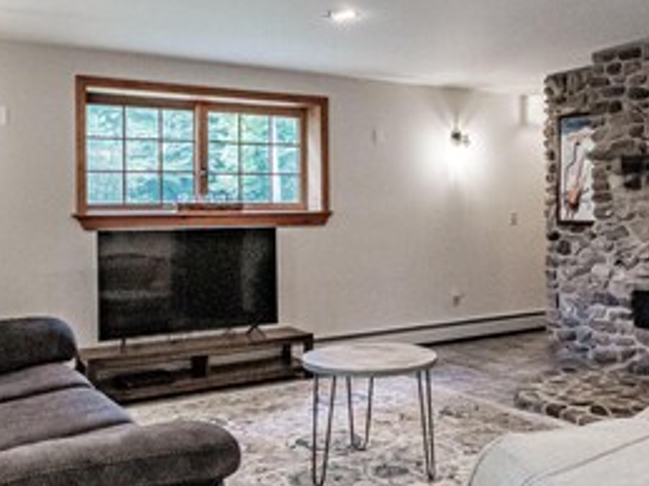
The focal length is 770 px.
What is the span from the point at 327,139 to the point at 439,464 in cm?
336

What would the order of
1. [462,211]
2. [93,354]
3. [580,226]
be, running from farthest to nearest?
[462,211] → [580,226] → [93,354]

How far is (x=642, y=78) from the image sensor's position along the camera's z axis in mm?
5219

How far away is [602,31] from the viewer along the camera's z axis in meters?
4.86

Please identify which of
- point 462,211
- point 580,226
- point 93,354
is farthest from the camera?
point 462,211

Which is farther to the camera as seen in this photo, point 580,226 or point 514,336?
point 514,336

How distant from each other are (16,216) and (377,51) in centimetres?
271

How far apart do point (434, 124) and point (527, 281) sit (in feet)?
6.35

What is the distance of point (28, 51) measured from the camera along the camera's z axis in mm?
5260

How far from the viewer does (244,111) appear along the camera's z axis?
20.0ft

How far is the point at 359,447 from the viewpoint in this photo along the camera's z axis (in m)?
3.92

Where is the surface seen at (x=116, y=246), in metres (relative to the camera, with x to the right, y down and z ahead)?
(-1.37, 0.03, 5.20)

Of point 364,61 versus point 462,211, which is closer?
point 364,61

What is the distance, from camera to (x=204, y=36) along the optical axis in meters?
5.02

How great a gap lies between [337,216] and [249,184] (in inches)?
31.2

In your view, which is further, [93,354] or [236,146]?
[236,146]

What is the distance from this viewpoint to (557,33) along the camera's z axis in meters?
4.95

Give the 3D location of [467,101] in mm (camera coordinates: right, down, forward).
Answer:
(1367, -1340, 7215)

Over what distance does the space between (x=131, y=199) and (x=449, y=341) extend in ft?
10.4

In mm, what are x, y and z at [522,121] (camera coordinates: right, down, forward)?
(1997, -1217, 7596)

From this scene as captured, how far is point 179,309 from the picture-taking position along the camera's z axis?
17.6 ft

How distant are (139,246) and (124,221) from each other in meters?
0.37

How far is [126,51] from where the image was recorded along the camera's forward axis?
217 inches
